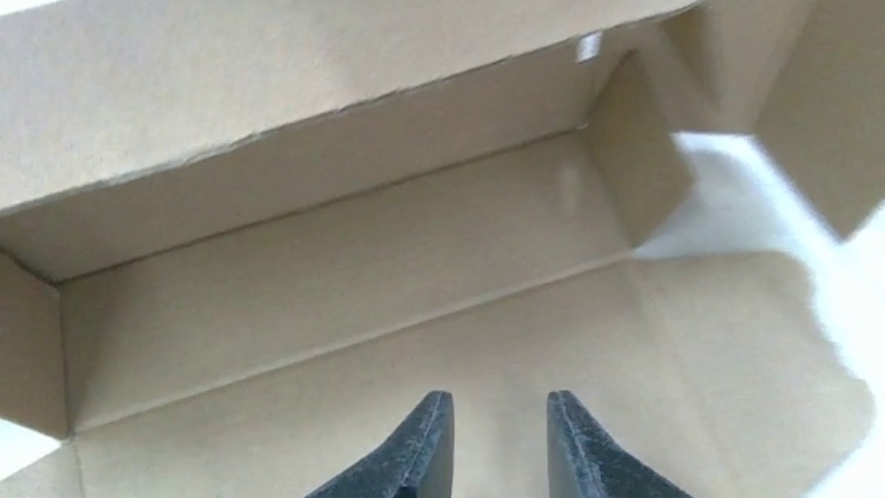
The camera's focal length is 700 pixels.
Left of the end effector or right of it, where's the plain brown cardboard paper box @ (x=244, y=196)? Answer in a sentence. For the plain brown cardboard paper box @ (x=244, y=196), it's left.
